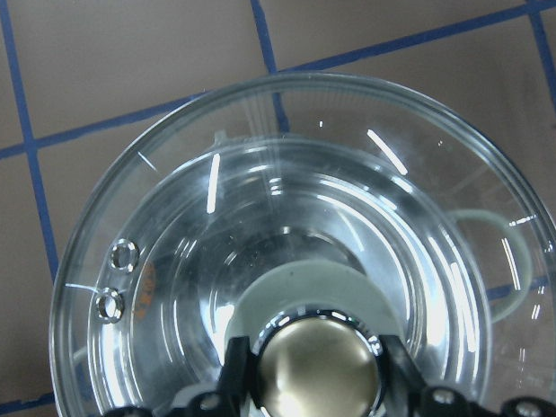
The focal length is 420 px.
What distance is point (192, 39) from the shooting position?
394mm

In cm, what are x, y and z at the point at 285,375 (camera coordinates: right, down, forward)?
(0.2, 5.5, 13.9)

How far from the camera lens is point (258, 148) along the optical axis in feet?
0.777

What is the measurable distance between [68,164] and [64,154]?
11mm

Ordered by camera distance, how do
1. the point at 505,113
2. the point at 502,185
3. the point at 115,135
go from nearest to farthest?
the point at 502,185 < the point at 505,113 < the point at 115,135

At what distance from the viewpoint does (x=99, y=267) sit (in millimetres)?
215

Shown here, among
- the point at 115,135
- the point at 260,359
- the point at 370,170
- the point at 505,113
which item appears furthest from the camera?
the point at 115,135

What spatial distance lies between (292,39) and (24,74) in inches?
10.32

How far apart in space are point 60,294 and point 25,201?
244 mm

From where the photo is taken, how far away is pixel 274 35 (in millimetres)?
388

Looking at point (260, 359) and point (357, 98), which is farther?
point (357, 98)

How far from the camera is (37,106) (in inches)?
15.95

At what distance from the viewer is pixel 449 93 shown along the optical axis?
0.371 meters

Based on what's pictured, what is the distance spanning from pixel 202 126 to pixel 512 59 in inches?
11.85

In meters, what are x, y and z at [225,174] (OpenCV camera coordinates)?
(-0.031, -0.020, 0.243)

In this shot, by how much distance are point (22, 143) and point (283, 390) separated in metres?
0.385

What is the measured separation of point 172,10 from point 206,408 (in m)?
0.384

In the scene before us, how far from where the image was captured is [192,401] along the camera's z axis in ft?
0.364

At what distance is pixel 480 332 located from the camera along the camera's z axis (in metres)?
0.240

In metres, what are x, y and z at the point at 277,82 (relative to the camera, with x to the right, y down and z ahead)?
(0.000, -0.065, 0.215)

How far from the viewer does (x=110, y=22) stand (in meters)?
0.402

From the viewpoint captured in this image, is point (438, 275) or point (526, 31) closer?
point (438, 275)

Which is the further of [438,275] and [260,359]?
[438,275]
